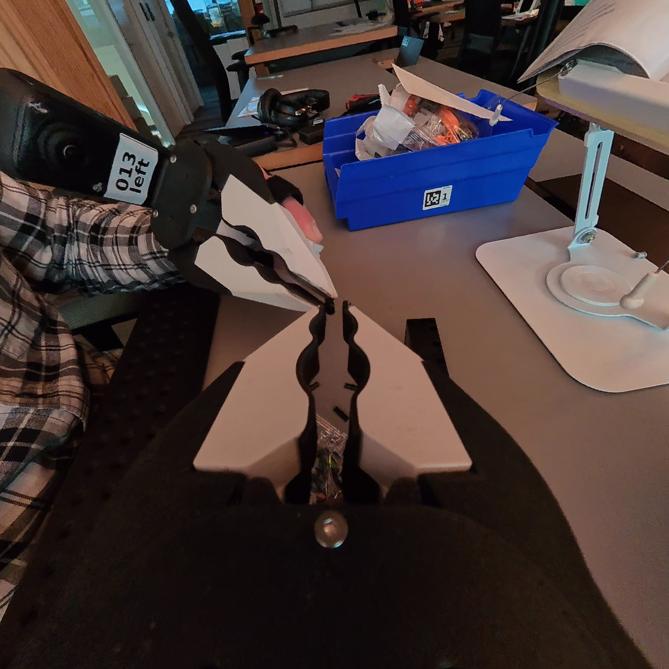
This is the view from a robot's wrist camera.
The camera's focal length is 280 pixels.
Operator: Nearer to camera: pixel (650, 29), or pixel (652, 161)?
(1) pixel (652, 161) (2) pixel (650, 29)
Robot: 2
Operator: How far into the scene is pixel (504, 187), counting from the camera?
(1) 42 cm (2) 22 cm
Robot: 1
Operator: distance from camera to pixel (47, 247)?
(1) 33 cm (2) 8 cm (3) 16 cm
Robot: 1
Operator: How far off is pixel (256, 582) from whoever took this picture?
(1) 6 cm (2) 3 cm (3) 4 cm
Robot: 3
